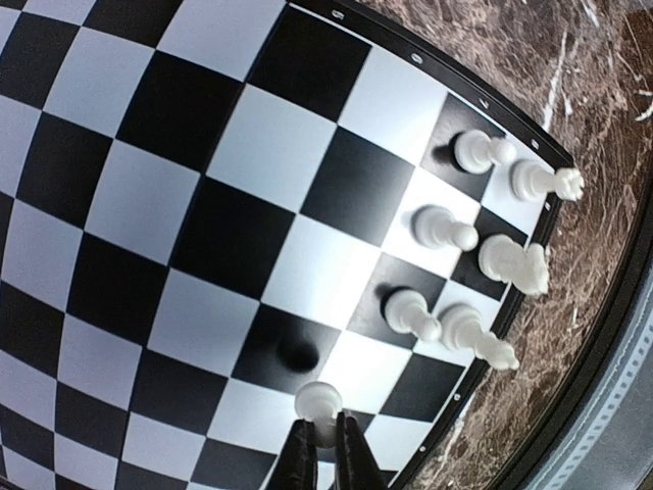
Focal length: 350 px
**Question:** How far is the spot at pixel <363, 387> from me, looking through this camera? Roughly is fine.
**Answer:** roughly 13 cm

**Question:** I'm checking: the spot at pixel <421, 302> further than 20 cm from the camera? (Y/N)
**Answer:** N

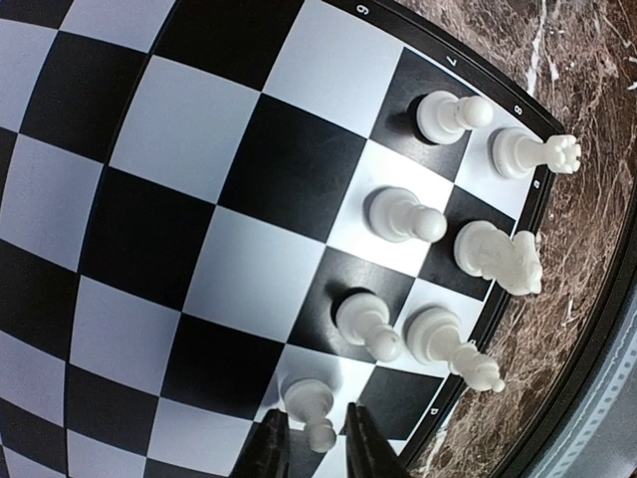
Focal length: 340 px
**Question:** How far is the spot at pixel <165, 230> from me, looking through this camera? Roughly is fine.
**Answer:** roughly 8 cm

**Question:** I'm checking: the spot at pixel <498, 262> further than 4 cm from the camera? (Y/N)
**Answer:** Y

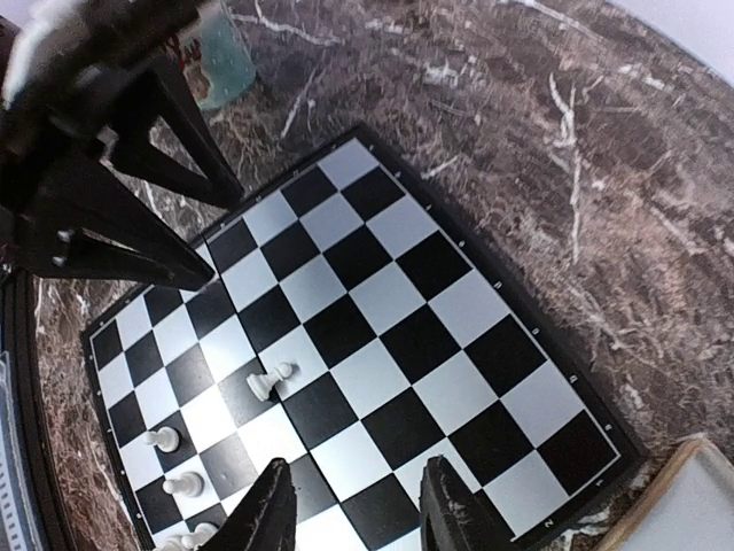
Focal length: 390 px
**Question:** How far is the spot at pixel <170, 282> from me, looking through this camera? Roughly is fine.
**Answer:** roughly 16 cm

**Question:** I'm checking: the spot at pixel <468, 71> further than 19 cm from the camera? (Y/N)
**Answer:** Y

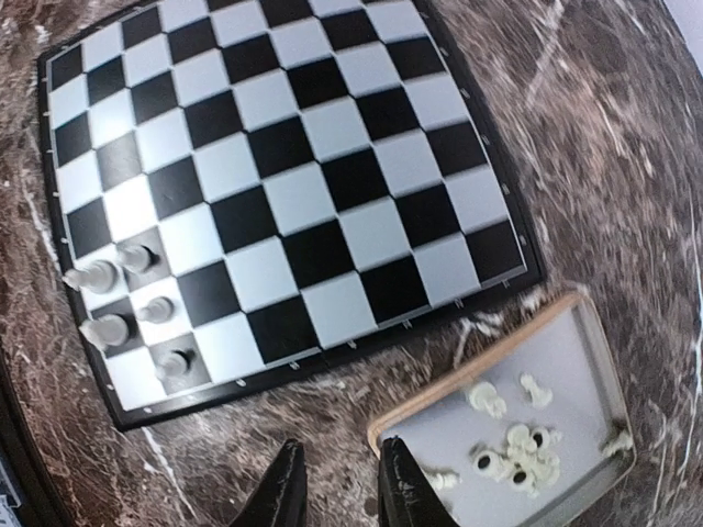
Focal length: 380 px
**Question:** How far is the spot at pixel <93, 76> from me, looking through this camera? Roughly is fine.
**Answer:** roughly 19 cm

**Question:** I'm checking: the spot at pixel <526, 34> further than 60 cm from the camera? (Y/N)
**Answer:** N

